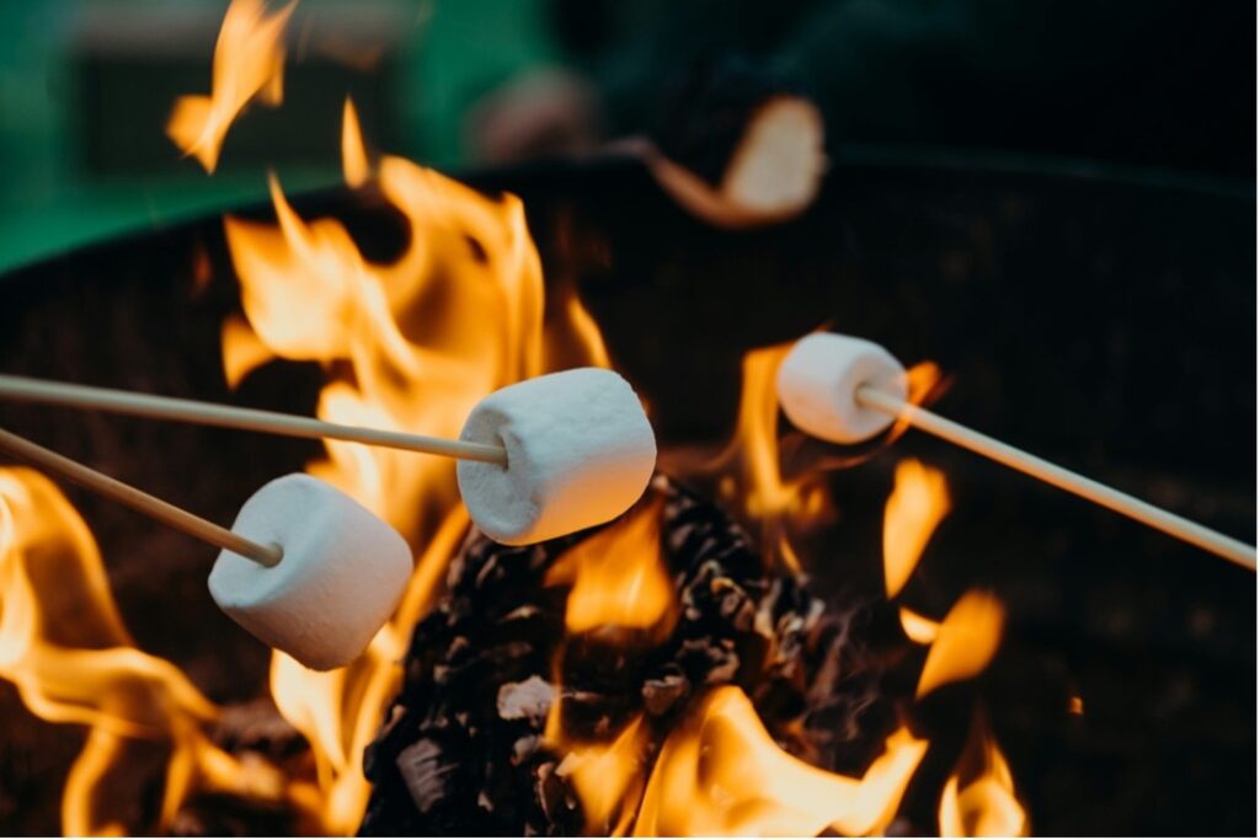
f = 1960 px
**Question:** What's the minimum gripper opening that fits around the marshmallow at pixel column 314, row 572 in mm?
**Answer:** 28

